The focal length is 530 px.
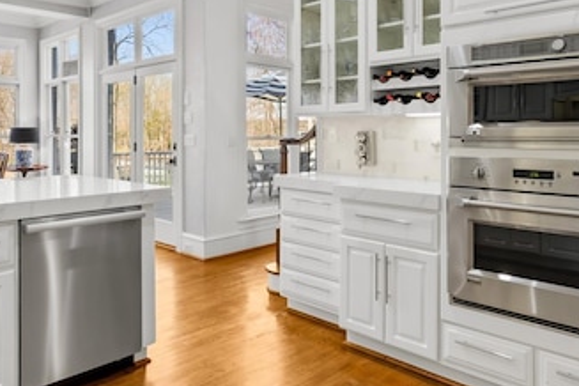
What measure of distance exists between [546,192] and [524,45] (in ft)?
2.08

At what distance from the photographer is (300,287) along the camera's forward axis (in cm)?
358

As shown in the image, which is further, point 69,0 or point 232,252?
point 69,0

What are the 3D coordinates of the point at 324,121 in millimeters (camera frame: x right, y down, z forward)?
(260, -556, 3997)

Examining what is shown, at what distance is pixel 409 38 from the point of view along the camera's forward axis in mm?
3086

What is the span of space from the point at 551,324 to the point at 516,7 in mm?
1362

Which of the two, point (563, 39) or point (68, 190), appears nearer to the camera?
point (563, 39)

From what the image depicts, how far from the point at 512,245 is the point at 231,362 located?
1.55 m

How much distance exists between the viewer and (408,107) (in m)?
3.17

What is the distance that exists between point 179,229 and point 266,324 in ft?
7.48

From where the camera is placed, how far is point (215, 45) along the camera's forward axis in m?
5.09

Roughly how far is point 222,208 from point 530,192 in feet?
11.2

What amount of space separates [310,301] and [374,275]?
2.31 ft

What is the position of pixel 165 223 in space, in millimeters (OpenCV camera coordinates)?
(-1368, 324, 5740)

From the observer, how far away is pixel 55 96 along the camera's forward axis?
25.0 ft

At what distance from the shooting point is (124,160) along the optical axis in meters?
6.23

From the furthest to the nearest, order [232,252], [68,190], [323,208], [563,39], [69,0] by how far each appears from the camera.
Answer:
[69,0], [232,252], [323,208], [68,190], [563,39]

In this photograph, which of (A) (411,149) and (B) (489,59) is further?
(A) (411,149)

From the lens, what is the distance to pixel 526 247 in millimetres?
2391

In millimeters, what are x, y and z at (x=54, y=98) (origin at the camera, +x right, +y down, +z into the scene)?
(-3576, -1440, 7655)

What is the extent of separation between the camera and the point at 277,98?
5.92 metres

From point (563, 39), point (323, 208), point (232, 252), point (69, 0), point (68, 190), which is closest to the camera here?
point (563, 39)

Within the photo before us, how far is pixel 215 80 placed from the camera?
515 centimetres
